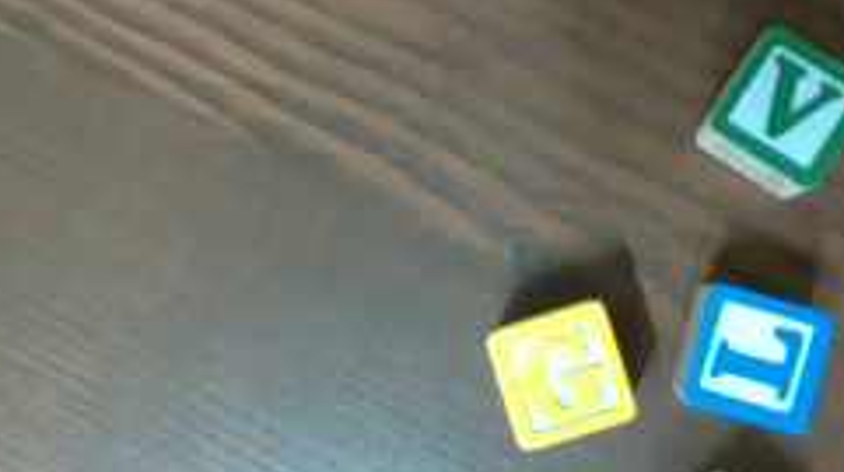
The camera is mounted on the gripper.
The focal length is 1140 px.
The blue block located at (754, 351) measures 32 mm across.
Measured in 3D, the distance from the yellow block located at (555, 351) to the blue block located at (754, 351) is 47 mm.
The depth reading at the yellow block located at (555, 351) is 276 mm.
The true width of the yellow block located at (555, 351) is 30 mm.
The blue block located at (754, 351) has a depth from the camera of 271 mm.
